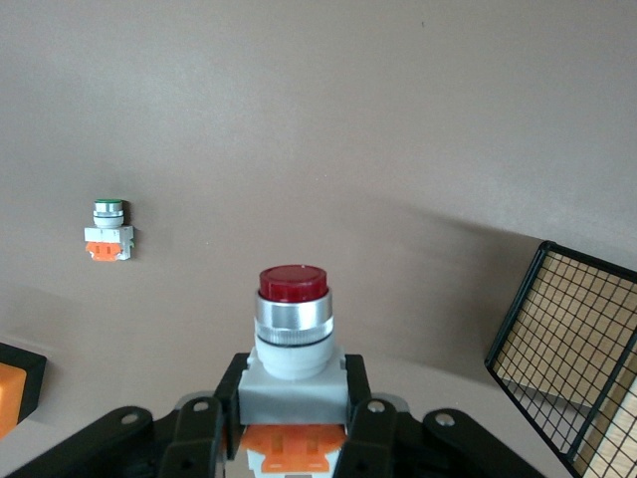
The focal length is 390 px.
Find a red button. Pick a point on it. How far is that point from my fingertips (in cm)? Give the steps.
Where the fingertips would meet: pixel (297, 389), depth ~ 16.4 cm
Red button: pixel (295, 284), depth ~ 12.7 cm
Forward = object depth - fingertip depth = 12.7 - 16.4 = -3.7 cm
Right of the fingertips ~ 0.2 cm
Down from the fingertips ~ -4.9 cm
Straight-line distance = sqrt(forward**2 + right**2 + down**2) = sqrt((-3.7)**2 + 0.2**2 + (-4.9)**2) = 6.1 cm
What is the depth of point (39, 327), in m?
0.45
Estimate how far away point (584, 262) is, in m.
0.35
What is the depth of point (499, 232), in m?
0.41
